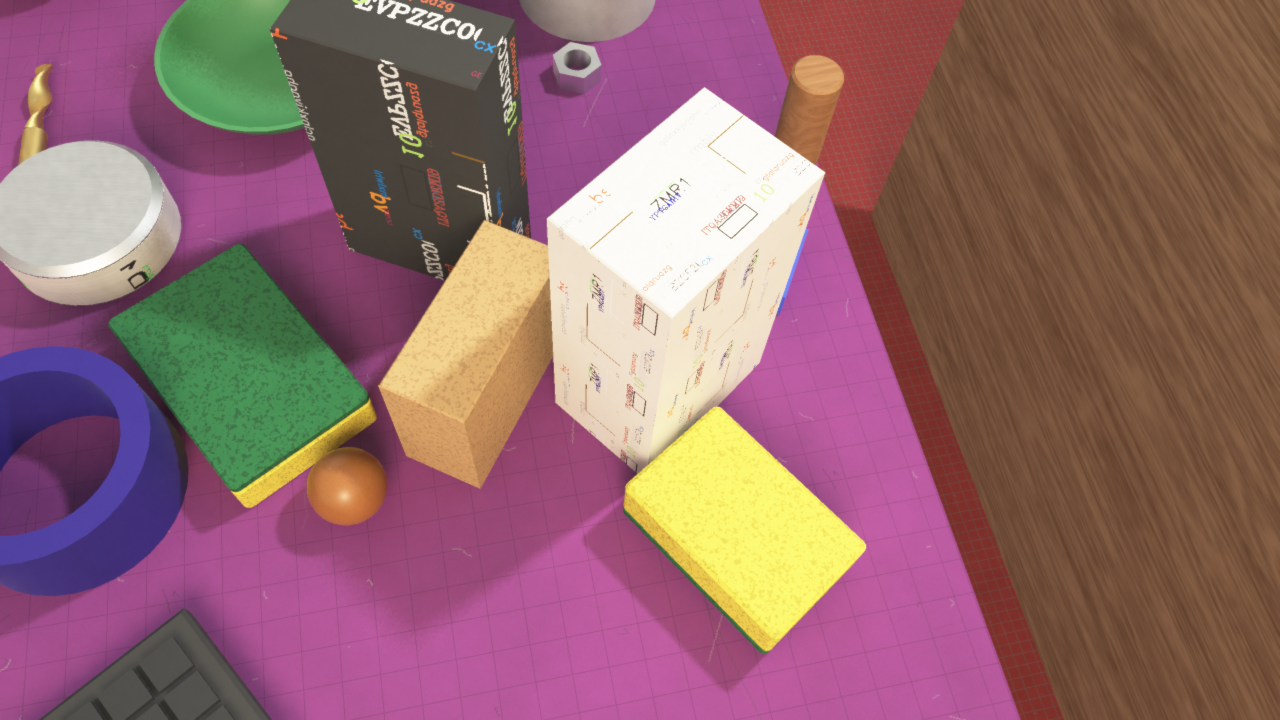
Question: does the cylinder seen at x=809, y=105 sit closer to the lens than the box seen at x=474, y=356 does
Write 1 for yes and 0 for no.
Answer: 0

Question: does pixel x=992, y=489 sit closer to the lens than the sponge seen at x=741, y=528 does
Write 1 for yes and 0 for no.
Answer: 0

Question: does pixel x=694, y=568 sit closer to the lens than pixel x=1171, y=412 does
Write 1 for yes and 0 for no.
Answer: 1

Question: does pixel x=1027, y=718 sit closer to the lens than pixel x=415, y=598 does
Write 1 for yes and 0 for no.
Answer: 0

